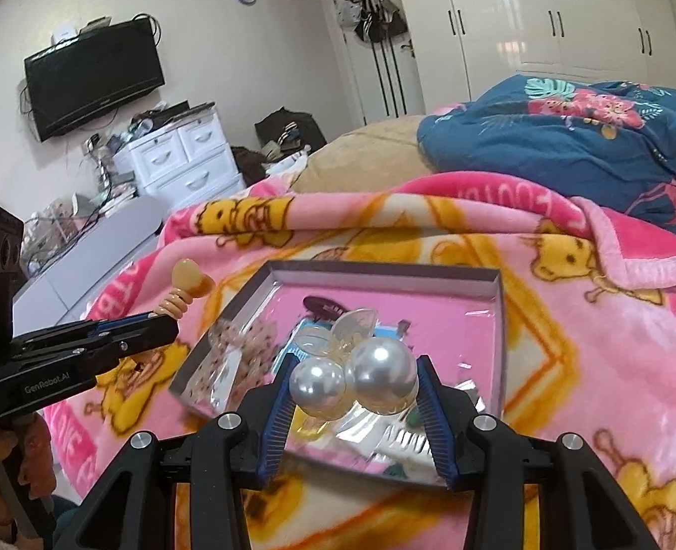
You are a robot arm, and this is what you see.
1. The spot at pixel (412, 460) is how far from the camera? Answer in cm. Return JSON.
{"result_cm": 17.2}
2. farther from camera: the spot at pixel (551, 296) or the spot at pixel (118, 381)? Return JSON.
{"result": "spot at pixel (118, 381)"}
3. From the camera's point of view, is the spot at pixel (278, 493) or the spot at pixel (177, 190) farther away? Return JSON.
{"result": "spot at pixel (177, 190)"}
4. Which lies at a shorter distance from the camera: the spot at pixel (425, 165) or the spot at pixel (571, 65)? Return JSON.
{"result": "spot at pixel (425, 165)"}
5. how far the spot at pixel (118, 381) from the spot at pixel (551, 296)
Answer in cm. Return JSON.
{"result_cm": 56.6}
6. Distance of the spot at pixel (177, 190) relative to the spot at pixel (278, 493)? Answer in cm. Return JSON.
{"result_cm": 144.3}
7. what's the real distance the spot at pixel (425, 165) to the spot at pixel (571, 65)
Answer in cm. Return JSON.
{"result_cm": 205.7}
